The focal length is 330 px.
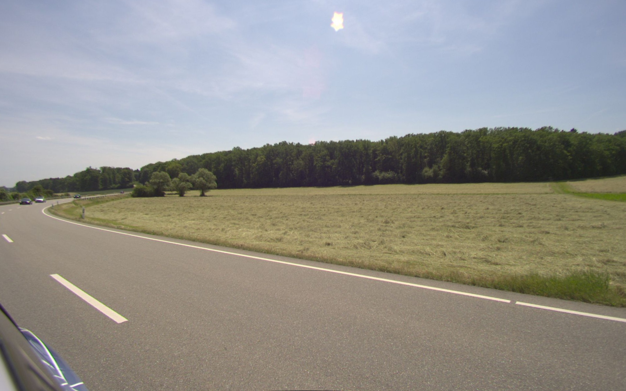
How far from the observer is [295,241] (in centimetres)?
1699

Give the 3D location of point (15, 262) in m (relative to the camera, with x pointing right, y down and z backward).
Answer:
(-7.26, 1.64, -8.07)

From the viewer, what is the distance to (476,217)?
1021 inches

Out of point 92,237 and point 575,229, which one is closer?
point 92,237

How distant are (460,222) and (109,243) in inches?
848

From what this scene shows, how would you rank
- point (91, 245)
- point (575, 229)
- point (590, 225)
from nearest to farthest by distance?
point (91, 245), point (575, 229), point (590, 225)

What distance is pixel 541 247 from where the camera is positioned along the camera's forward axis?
13.3 m

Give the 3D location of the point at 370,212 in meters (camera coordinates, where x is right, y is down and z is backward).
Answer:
(6.89, 2.00, -36.01)

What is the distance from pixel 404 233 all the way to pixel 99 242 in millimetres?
14567

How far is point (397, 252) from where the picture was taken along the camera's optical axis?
13155mm

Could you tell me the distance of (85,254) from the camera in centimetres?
926

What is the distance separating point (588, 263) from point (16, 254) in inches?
657

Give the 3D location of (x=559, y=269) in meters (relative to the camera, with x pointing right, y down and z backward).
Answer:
(7.25, 2.11, -9.38)

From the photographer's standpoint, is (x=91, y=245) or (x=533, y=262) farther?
(x=91, y=245)

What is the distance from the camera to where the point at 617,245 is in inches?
510

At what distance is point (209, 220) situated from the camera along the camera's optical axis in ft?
112

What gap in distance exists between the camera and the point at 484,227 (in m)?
20.4

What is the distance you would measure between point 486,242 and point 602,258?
14.7 ft

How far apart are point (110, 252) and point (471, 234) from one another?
673 inches

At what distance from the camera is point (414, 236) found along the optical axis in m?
17.8

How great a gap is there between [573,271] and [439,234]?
28.7 ft

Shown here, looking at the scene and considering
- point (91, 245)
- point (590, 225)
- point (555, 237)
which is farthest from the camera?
point (590, 225)

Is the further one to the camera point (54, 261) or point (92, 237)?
point (92, 237)
